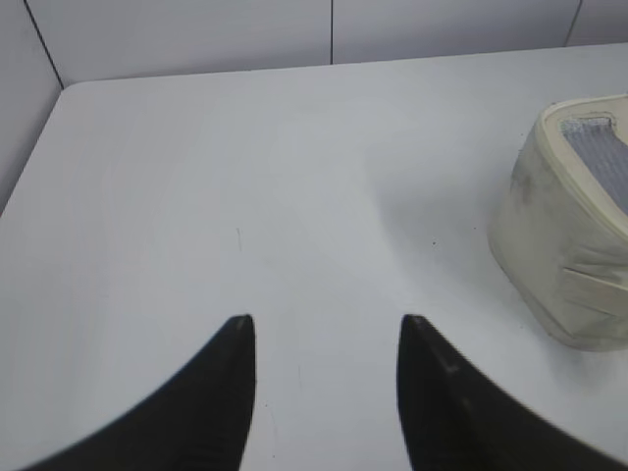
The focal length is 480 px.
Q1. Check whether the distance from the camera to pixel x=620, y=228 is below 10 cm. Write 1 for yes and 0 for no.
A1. 0

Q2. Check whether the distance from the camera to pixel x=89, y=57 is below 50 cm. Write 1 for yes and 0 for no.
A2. 0

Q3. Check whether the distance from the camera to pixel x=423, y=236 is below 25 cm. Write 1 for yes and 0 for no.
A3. 0

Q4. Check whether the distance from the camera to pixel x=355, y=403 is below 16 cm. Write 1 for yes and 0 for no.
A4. 0

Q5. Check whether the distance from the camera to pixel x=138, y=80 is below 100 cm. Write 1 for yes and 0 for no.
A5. 1

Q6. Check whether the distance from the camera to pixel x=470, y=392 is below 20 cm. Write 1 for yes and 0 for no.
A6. 1

